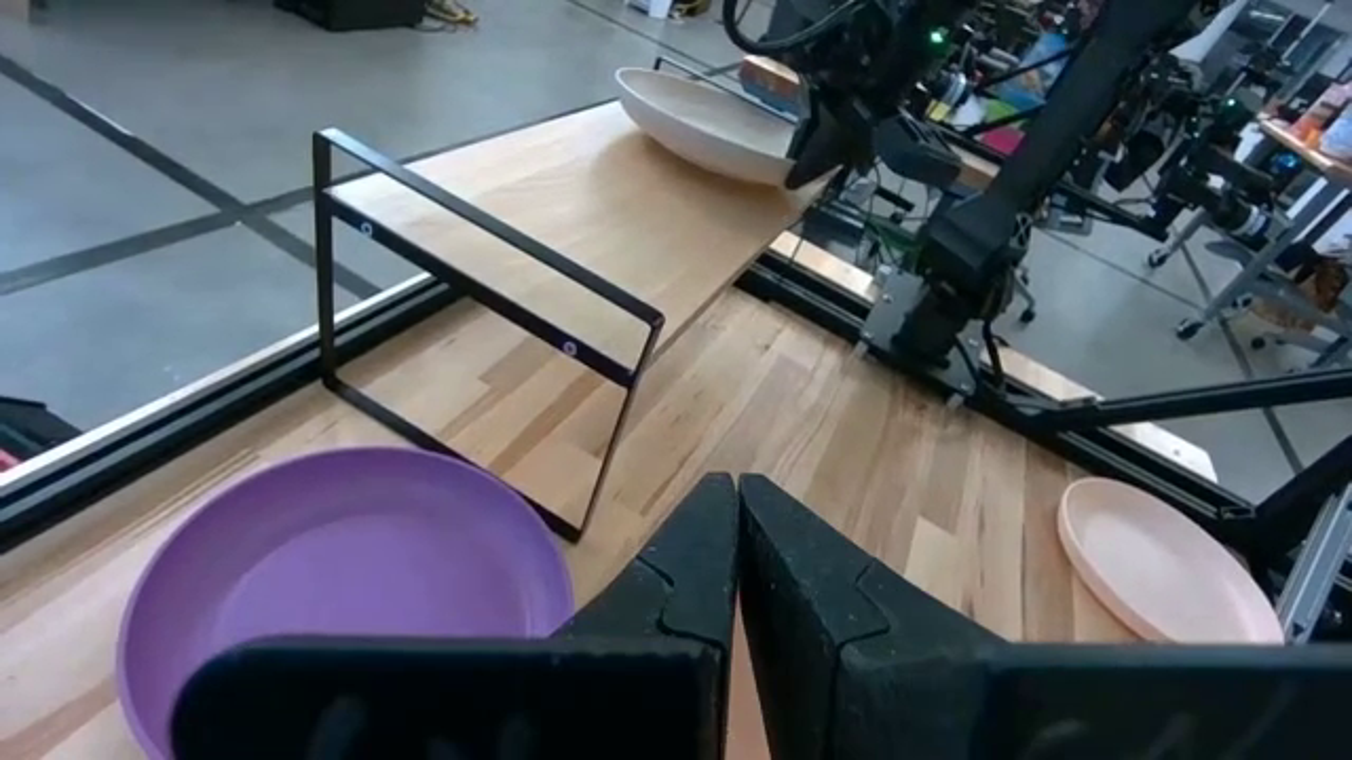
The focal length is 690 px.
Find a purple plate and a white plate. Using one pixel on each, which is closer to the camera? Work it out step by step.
Purple plate: pixel (368, 541), depth ≈ 37.4 cm
White plate: pixel (721, 144), depth ≈ 47.6 cm
Depths: 37.4 < 47.6
Closer to the camera: purple plate
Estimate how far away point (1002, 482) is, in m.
0.622
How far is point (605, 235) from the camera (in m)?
0.421
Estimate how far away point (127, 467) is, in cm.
35.4
